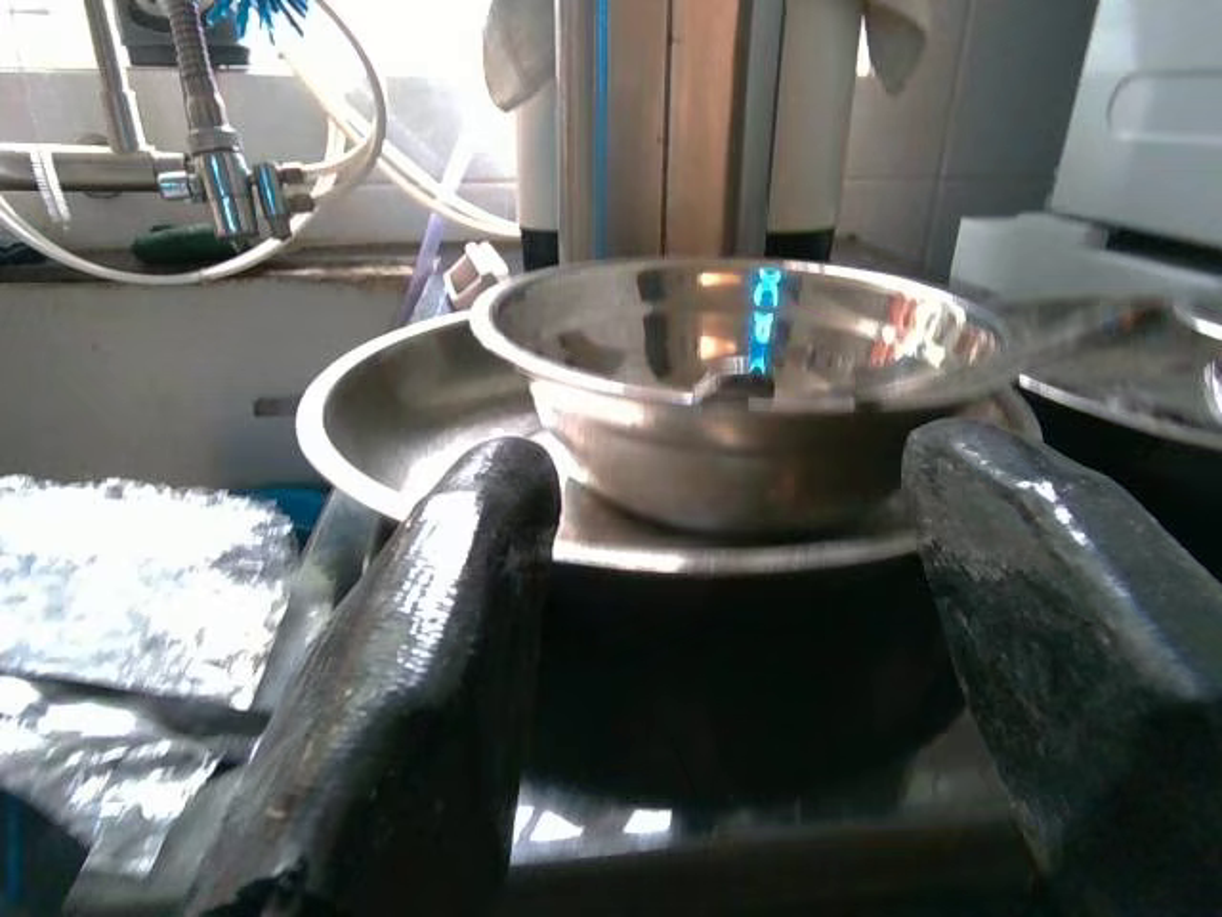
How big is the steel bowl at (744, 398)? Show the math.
Actual size ≈ 10.1 cm
Endpoints: (532, 390), (963, 407)
Size in pixels = √((963 - 532)² + (407 - 390)²) = 431 px
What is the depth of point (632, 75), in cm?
34.5
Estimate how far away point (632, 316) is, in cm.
24.0
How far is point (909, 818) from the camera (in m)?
0.13
